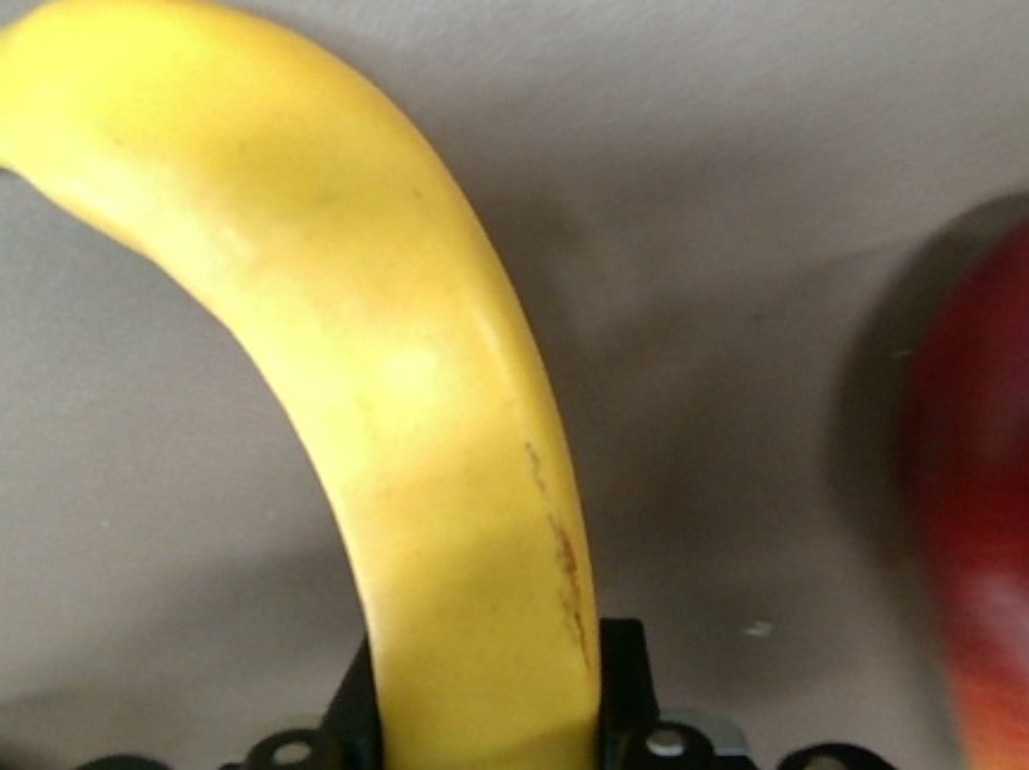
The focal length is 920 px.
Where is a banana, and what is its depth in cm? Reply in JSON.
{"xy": [184, 124], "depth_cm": 11.8}
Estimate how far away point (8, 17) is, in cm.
14.9
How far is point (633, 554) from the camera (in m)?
0.18
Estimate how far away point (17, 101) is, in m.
0.12
